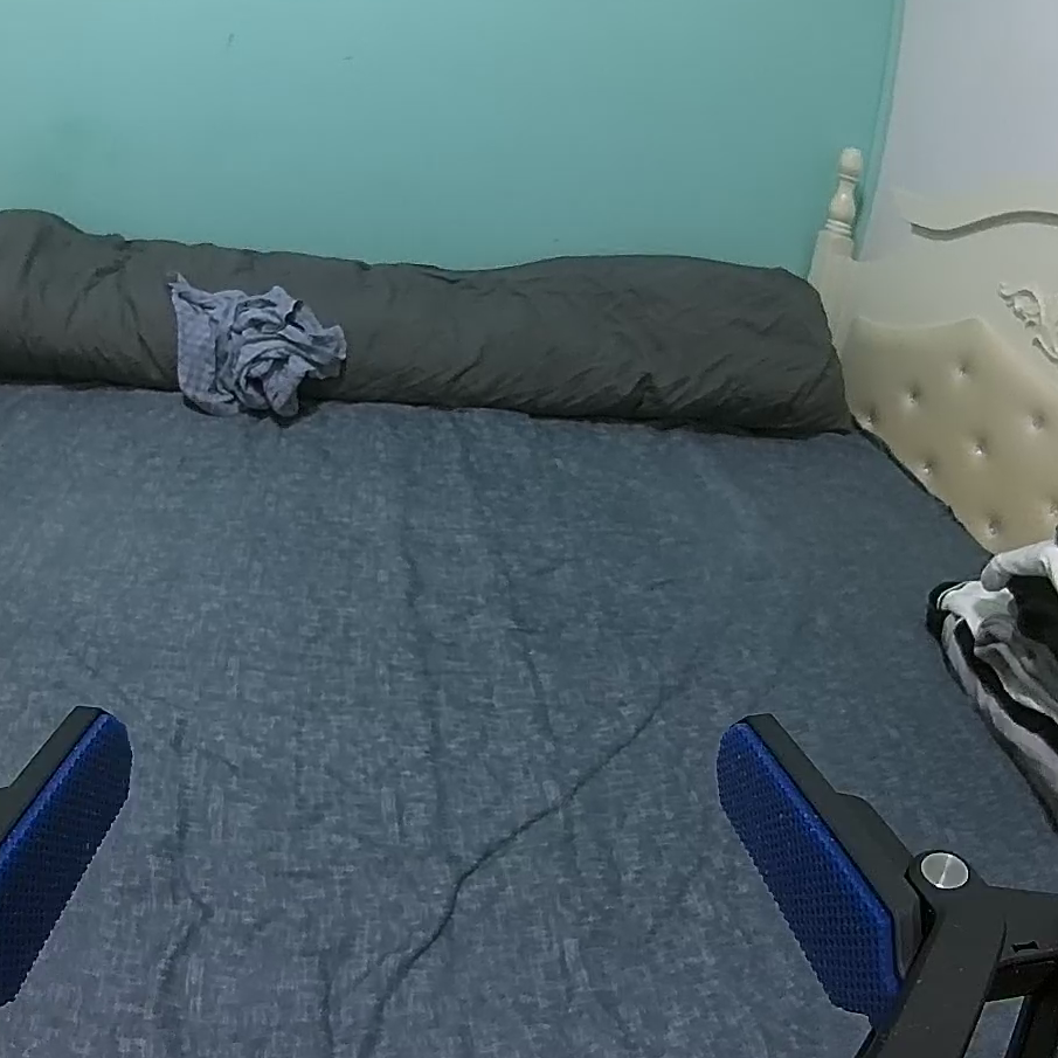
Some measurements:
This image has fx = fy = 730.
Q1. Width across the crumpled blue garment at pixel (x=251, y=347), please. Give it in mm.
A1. 258

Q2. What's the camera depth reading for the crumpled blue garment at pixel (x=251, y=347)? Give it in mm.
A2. 1021

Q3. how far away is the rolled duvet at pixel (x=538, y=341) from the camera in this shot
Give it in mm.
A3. 1150

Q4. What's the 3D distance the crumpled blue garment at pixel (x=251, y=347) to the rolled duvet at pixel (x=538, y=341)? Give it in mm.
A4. 455

